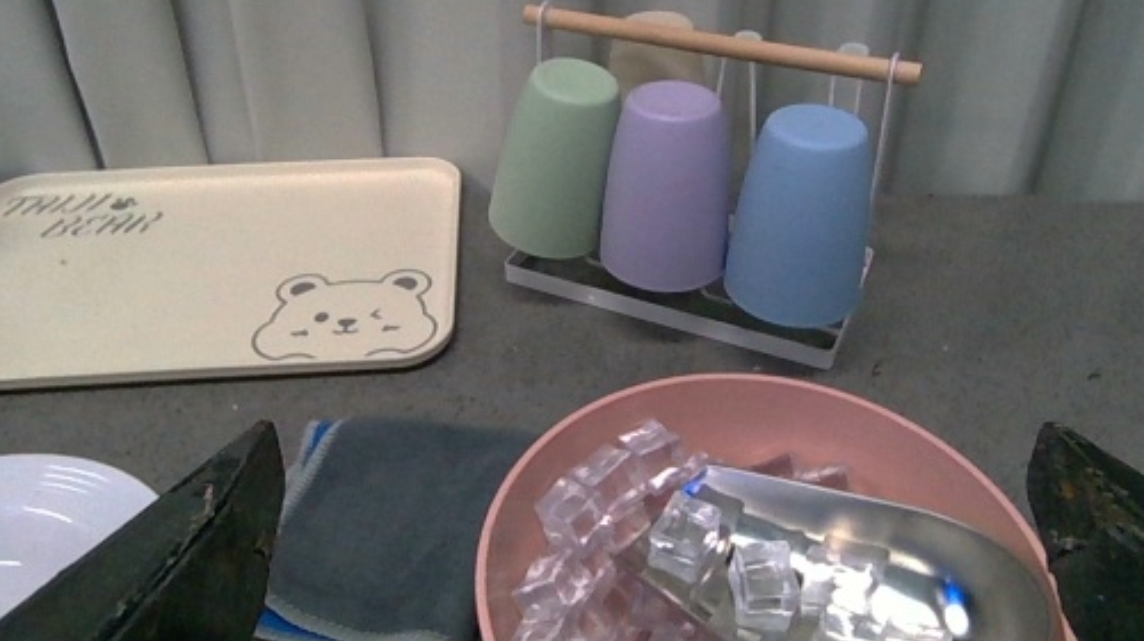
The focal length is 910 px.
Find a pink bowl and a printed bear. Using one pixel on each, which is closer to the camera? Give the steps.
Pink bowl: pixel (740, 418), depth ~ 39.8 cm
Printed bear: pixel (345, 320), depth ~ 60.2 cm
Compare the depths: 39.8 < 60.2
Closer to the camera: pink bowl
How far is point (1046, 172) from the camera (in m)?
0.776
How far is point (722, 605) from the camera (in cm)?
32.9
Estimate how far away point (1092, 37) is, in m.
0.717
